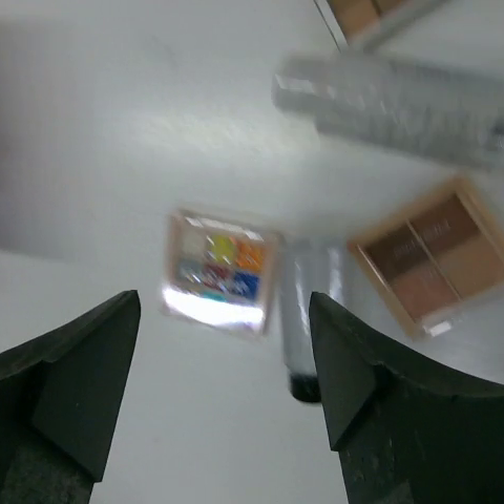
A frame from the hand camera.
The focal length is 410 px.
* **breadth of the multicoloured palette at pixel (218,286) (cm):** 7.0
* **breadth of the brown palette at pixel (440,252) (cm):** 6.7
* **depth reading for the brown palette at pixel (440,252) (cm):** 21.6
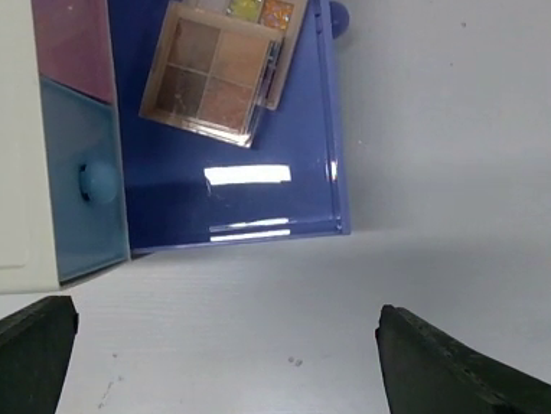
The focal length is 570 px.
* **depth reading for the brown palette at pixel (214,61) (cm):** 32.0
